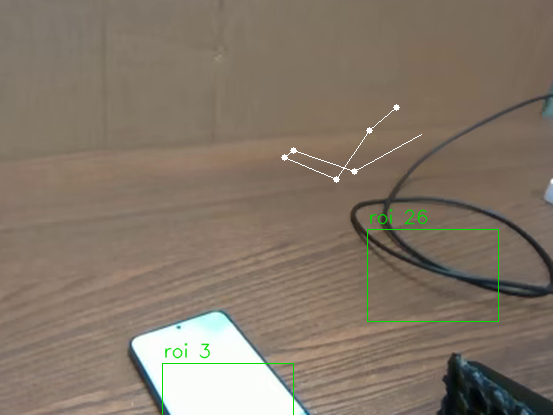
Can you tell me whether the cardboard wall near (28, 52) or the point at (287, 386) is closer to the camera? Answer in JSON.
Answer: {"result": "point at (287, 386)"}
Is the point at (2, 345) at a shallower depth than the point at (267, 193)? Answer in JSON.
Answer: {"result": true}
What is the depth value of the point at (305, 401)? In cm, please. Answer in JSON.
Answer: {"result_cm": 31.5}
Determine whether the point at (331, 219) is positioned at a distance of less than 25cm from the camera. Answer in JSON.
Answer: {"result": false}
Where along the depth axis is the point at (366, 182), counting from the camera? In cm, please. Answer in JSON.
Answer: {"result_cm": 62.1}
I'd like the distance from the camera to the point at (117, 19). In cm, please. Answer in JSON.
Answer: {"result_cm": 54.9}
